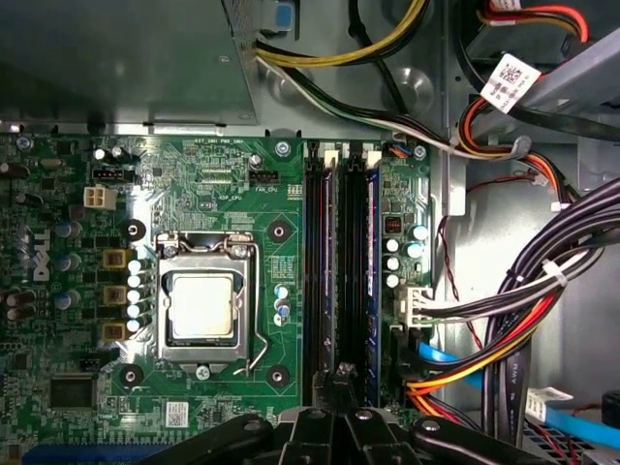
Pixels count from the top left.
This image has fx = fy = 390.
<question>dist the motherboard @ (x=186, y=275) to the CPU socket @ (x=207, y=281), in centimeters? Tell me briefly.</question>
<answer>The Euclidean distance from the motherboard @ (x=186, y=275) to the CPU socket @ (x=207, y=281) measures 1.1 centimeters.</answer>
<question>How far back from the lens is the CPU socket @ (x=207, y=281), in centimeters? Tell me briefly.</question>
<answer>In this image, the depth of the CPU socket @ (x=207, y=281) is roughly 19.3 centimeters.</answer>
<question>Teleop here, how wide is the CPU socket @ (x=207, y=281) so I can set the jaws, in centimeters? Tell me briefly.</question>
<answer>The CPU socket @ (x=207, y=281) measures 4.9 centimeters across.</answer>
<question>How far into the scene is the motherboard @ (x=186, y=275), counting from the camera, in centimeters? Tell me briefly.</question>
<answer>The camera is separated from the motherboard @ (x=186, y=275) by 19.3 centimeters.</answer>
